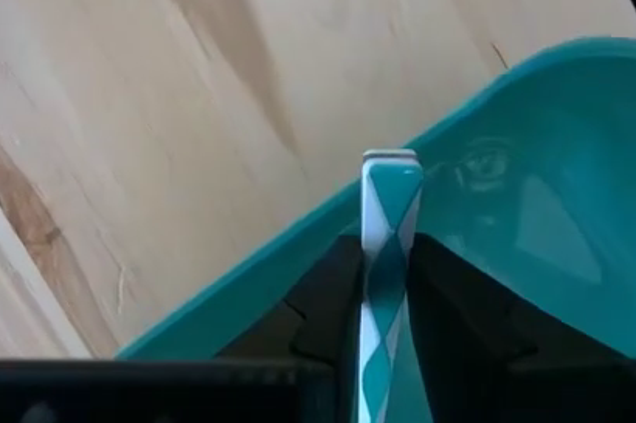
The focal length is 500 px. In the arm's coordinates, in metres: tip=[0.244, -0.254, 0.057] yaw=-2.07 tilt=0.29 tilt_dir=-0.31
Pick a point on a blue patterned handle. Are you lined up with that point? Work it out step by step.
Blue patterned handle: at (391, 168)
Where the gripper would land: (388, 259)
Offset right in the picture ≈ 0.000 m
Offset up in the picture ≈ 0.021 m
Picture right, in the arm's axes = (cos(yaw), sin(yaw)) = (cos(-2.07), sin(-2.07)) = (-0.479, -0.878)
Picture up, in the arm's axes = (-sin(yaw), cos(yaw)) = (0.878, -0.479)
Move = offset right * picture right + offset up * picture up = 0.000 * (-0.479, -0.878) + 0.021 * (0.878, -0.479) = (0.018, -0.010) m
Target = tip + move = (0.244, -0.254) + (0.018, -0.010) = (0.262, -0.264) m
Length of the move = sqrt(0.018^2 + (-0.010)^2) = 0.021 m
Lined up (within 0.02 m)? 0.021 >= 0.02, so no
